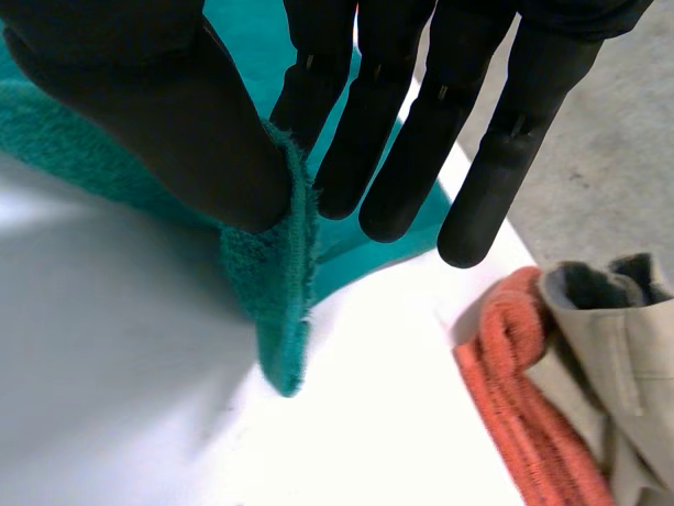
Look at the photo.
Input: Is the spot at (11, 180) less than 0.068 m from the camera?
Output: no
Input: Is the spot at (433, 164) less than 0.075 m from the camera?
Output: no
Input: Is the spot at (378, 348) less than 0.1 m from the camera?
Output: no
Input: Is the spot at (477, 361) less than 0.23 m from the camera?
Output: no
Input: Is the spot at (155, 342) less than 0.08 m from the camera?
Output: no
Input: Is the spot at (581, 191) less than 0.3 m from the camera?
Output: no
